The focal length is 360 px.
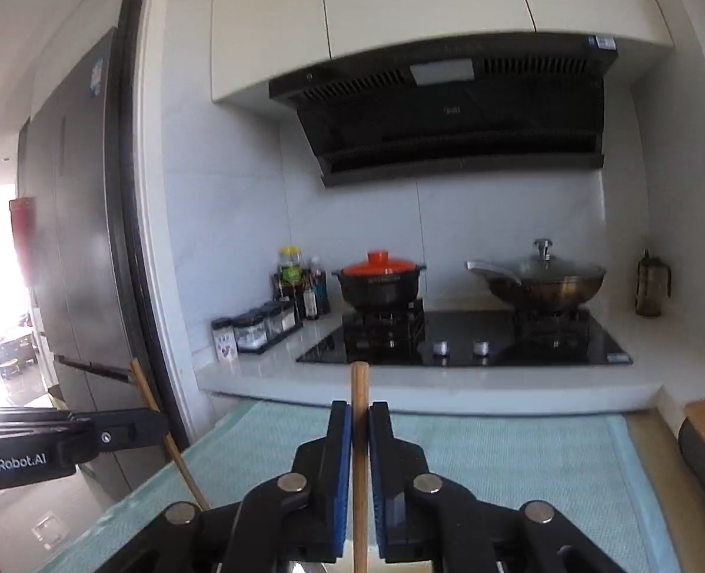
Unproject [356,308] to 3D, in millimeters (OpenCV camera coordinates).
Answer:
(12, 59, 950)

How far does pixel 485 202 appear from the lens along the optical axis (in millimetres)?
1063

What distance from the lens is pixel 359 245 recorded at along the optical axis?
123.5 centimetres

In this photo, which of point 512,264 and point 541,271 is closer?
point 541,271

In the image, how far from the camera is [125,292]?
2.572 ft

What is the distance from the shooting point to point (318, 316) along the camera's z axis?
1210 mm

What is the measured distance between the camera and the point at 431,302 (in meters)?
1.19

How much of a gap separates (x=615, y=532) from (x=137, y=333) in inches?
40.36

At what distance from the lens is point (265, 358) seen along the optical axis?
0.89m

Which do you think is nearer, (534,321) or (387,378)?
(387,378)

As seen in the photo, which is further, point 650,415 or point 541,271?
point 541,271

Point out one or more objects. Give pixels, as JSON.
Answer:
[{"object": "light wooden chopstick", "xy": [360, 384]}]

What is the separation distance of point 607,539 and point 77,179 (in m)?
1.42

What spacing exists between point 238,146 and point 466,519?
3.772 feet

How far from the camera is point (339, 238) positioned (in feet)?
4.11

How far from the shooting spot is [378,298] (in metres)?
0.90

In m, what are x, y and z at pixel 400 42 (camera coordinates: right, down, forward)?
(0.108, -0.572, 0.699)

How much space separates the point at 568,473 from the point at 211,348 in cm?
85.2
